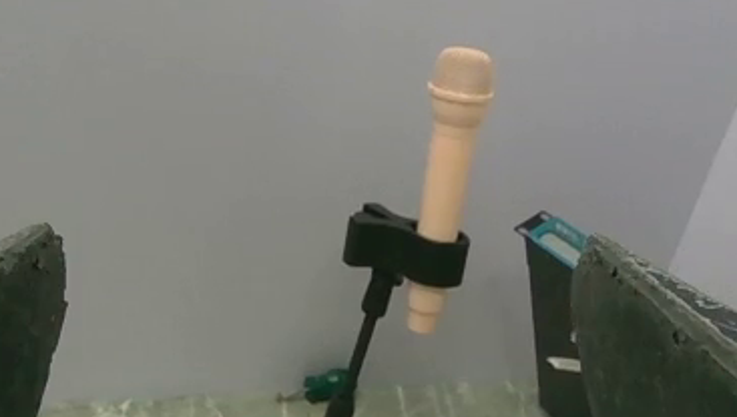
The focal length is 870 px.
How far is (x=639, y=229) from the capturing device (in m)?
1.113

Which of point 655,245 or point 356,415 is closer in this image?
point 356,415

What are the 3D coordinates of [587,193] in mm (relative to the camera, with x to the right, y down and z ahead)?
(266, -20, 1061)

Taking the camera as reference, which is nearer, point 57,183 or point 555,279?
point 57,183

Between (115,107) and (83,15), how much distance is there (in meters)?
0.090

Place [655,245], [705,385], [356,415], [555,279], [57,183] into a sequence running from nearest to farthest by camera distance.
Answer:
[705,385] → [57,183] → [555,279] → [356,415] → [655,245]

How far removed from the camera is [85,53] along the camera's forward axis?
74.8cm

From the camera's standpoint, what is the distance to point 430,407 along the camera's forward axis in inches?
41.76

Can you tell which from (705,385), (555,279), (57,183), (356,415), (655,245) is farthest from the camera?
(655,245)

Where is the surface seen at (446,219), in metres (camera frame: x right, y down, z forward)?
(0.061, 0.008, 0.687)

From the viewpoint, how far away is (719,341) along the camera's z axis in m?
0.096

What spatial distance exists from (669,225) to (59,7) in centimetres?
80.3

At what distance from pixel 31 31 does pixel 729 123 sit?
0.836m

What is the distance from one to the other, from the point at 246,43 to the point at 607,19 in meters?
0.410

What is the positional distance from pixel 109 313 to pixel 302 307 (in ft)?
0.687

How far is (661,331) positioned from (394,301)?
922 millimetres

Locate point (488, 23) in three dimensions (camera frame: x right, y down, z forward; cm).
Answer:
(12.5, -19.4, 89.3)

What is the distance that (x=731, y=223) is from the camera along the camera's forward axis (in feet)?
3.581

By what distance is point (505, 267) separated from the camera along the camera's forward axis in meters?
1.064

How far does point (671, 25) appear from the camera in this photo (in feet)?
3.242

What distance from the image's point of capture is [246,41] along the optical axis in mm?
800

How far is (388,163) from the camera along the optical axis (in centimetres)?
92.6

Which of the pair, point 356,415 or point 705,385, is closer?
point 705,385
